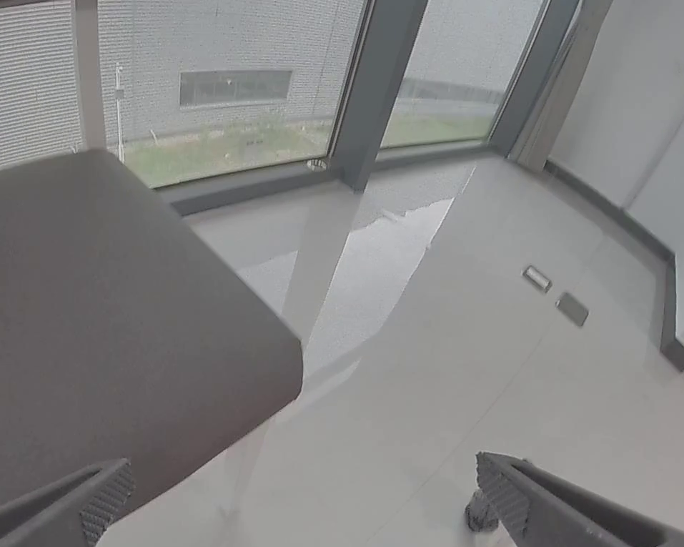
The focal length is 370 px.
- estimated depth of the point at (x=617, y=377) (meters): 1.042
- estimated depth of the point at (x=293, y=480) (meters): 0.575
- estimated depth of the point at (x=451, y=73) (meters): 1.562
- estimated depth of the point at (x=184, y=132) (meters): 0.905
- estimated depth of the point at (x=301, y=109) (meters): 1.148
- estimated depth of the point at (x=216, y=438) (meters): 0.185
